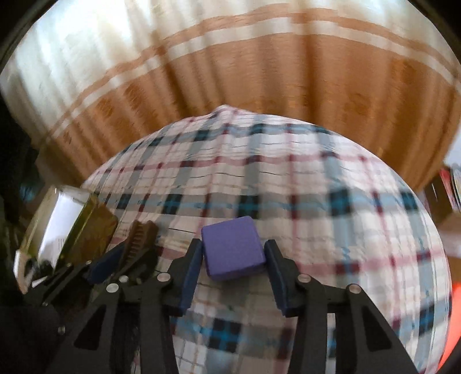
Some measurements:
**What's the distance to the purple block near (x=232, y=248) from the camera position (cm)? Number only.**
11.0

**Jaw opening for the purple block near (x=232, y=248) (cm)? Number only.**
3.7

